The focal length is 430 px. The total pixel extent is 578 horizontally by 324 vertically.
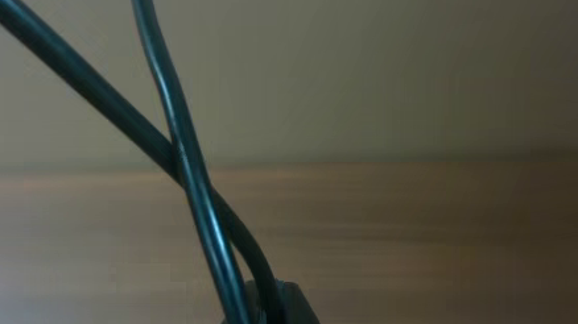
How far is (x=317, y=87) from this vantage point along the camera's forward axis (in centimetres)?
50.6

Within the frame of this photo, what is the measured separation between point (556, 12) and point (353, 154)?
0.277 metres

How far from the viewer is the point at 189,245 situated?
47.8 cm

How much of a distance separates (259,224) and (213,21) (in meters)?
0.232

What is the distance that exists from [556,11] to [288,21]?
0.286 meters

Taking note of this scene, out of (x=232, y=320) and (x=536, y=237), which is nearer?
(x=232, y=320)

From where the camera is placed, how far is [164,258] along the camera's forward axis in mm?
465

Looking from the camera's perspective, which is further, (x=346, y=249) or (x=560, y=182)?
(x=560, y=182)

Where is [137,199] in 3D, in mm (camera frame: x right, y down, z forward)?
(-188, 46, 526)

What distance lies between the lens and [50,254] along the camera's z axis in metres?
0.465

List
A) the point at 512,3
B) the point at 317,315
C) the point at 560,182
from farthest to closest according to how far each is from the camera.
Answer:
the point at 560,182, the point at 512,3, the point at 317,315

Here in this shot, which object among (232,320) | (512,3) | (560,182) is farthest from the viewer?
(560,182)

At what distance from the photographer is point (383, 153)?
57.7 cm

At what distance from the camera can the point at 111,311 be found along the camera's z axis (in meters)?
0.420

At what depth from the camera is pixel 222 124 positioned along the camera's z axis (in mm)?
533

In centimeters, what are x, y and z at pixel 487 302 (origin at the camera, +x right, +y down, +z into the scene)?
(19.6, 13.9, 43.4)

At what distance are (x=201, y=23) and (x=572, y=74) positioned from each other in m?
0.436

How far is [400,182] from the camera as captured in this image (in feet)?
1.809

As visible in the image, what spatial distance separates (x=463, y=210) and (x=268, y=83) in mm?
277

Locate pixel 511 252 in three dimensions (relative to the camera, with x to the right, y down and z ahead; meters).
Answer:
(0.241, 0.098, 0.477)

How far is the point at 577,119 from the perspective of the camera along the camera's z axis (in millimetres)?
560

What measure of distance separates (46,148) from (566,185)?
666 mm

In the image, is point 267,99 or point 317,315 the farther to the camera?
point 267,99
